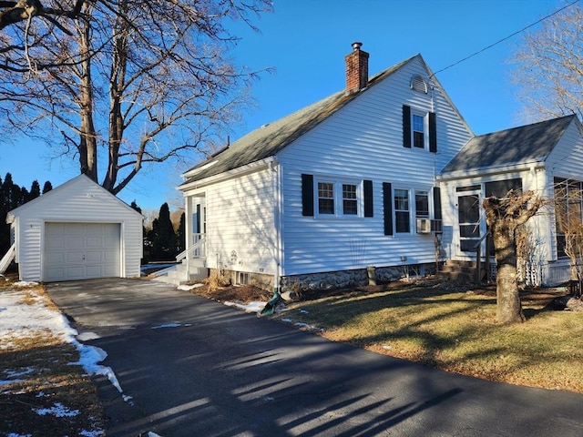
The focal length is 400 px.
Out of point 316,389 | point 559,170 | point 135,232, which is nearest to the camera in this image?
point 316,389

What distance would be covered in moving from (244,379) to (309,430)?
1.51 metres

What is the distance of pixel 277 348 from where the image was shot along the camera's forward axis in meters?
6.24

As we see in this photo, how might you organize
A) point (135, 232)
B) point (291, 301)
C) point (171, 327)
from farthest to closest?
point (135, 232) > point (291, 301) > point (171, 327)

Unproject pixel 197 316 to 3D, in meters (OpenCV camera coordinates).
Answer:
(-2.08, 2.16, 8.73)

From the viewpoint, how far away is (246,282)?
12.3m

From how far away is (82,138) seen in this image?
22.9m

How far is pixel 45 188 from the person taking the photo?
25.0 metres

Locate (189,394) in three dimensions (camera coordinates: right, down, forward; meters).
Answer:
(-1.13, 1.97, 4.42)

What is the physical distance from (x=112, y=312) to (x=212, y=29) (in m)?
6.72

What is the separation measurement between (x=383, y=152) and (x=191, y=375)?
9.88m

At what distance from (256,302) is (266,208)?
268cm

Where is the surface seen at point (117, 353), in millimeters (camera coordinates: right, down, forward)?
(-2641, 2059, 6031)

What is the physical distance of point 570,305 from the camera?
7668 mm

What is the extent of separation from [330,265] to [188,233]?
7.31m

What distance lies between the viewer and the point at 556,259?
1122cm

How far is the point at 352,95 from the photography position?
1290 centimetres

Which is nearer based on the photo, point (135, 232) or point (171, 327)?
point (171, 327)

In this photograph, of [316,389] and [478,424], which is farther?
[316,389]

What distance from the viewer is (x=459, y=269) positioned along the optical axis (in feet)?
42.1

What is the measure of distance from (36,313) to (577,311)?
11.4m

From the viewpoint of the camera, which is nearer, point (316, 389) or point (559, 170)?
point (316, 389)

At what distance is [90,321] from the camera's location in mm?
8367
